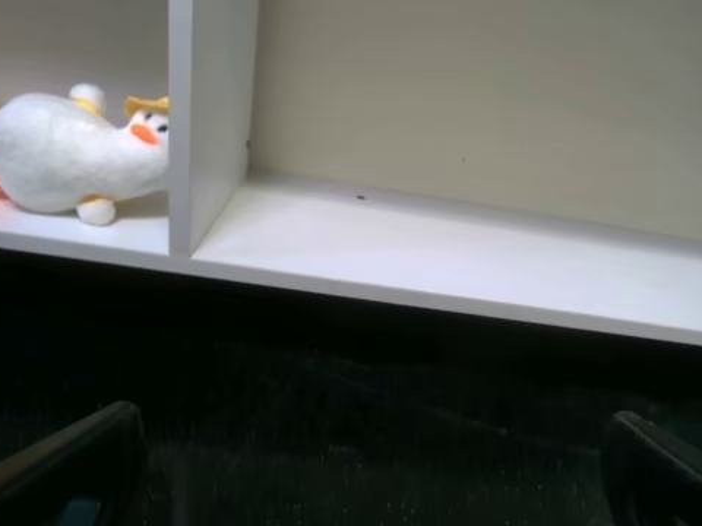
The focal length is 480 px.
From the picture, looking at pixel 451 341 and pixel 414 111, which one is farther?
pixel 414 111

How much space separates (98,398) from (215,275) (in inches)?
4.25

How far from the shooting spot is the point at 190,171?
292 mm

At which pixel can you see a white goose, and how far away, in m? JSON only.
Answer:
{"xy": [69, 146], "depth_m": 0.312}

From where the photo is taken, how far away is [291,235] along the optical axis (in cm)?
36.7

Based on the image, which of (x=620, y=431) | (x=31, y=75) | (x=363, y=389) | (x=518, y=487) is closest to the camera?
(x=620, y=431)

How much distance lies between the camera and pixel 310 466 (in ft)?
0.94

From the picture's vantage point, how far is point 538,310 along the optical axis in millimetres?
329

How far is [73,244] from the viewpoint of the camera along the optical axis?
0.31 meters

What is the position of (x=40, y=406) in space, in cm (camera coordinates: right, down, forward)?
(-19.0, 8.8, 30.0)

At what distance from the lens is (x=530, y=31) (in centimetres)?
42.7

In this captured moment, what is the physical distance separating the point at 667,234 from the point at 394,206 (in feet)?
1.04

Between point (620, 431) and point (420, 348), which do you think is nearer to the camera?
point (620, 431)

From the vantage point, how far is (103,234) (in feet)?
1.04

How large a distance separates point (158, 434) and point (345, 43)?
0.35 meters

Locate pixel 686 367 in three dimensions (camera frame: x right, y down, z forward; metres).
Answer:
(0.319, 0.100, 0.437)

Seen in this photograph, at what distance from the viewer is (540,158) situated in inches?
18.94

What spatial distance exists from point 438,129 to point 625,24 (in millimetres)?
190
